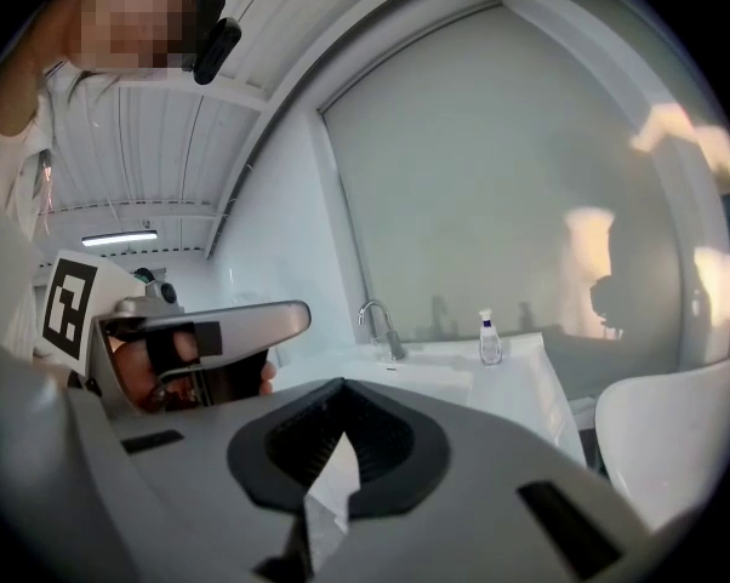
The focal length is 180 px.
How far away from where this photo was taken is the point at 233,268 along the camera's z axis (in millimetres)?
2141

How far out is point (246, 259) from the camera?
1754 mm

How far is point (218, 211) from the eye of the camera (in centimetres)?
196.0

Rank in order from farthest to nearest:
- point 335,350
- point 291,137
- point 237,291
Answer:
point 237,291 → point 291,137 → point 335,350

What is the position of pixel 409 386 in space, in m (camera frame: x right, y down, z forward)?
(0.145, 0.303, 0.544)

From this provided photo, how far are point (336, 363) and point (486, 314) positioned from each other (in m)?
0.65

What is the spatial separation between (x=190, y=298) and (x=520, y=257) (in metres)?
4.75

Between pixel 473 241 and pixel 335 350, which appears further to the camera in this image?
pixel 335 350

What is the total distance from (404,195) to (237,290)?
235.5cm

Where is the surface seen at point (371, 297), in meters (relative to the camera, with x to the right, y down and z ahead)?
(0.036, 0.032, 0.978)

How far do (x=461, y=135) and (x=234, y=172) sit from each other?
79.90 inches

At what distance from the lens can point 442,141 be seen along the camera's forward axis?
646 mm

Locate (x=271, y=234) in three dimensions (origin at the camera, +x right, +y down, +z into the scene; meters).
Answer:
(-0.749, -0.461, 1.329)

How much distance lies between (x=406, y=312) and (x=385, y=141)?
35.13 inches

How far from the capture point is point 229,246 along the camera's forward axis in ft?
7.15

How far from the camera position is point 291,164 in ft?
3.51

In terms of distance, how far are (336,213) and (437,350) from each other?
2.738 ft

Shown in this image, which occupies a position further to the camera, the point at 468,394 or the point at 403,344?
the point at 403,344

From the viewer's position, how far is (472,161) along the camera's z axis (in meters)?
0.60

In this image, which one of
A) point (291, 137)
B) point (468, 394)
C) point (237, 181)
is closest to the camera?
point (468, 394)

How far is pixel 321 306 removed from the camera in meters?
1.04

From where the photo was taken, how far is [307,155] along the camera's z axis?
0.96 metres

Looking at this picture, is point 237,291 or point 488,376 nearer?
point 488,376
